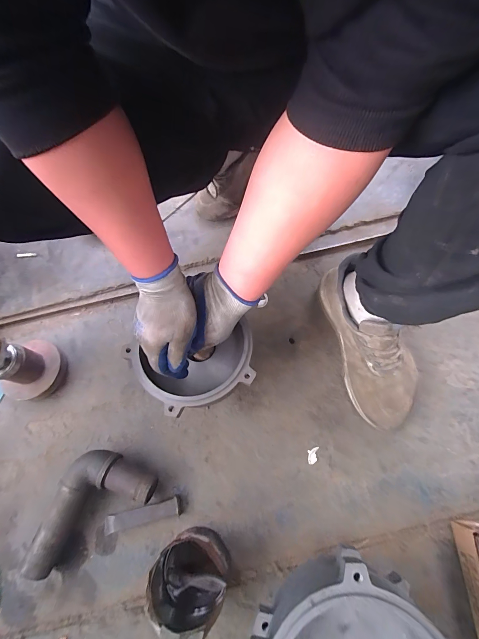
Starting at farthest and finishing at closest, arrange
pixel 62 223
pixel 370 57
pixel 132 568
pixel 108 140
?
1. pixel 132 568
2. pixel 62 223
3. pixel 108 140
4. pixel 370 57

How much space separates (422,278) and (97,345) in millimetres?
582

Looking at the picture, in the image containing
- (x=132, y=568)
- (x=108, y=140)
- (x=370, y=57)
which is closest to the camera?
(x=370, y=57)

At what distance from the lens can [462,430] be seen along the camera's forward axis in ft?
1.691

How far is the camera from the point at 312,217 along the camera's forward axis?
0.303m

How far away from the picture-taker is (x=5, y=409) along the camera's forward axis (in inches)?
22.88

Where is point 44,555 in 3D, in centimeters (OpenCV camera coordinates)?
(-28.9, 35.1, 45.0)

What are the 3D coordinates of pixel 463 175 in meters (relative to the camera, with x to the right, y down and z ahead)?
(0.171, -0.110, 0.231)

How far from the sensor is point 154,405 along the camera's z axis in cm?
56.7

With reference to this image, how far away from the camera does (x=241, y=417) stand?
1.793 feet

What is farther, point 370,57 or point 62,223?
point 62,223

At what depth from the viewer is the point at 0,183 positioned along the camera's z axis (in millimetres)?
313

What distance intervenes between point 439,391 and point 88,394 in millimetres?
658

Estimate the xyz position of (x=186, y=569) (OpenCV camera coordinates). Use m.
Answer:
(-0.080, 0.375, 0.455)

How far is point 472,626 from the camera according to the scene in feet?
1.403

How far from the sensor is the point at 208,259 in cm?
67.5

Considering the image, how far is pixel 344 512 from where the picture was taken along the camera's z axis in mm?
479

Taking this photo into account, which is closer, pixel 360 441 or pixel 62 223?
pixel 62 223

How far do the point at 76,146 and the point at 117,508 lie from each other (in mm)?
523

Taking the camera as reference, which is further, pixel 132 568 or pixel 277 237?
pixel 132 568

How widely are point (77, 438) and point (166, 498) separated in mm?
200

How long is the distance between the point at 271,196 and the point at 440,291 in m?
0.211

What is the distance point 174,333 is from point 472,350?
56.2cm
